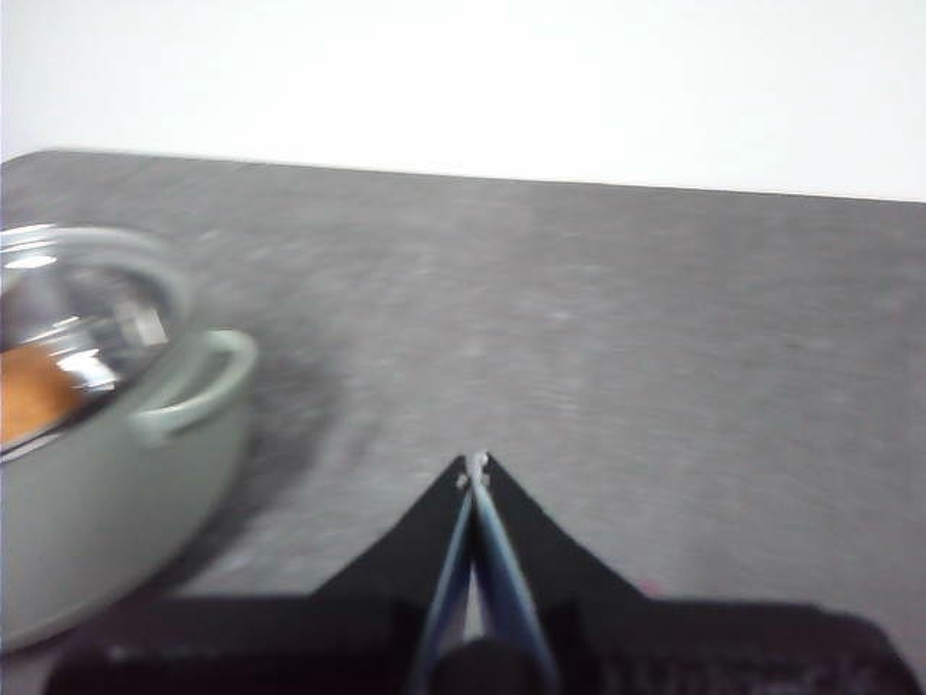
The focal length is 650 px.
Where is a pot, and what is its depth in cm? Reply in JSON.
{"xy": [102, 464], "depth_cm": 31.3}
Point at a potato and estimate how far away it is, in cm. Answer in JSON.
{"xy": [32, 396], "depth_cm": 36.7}
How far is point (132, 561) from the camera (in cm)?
34.7
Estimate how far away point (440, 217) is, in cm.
72.9
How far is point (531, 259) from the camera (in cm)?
64.8
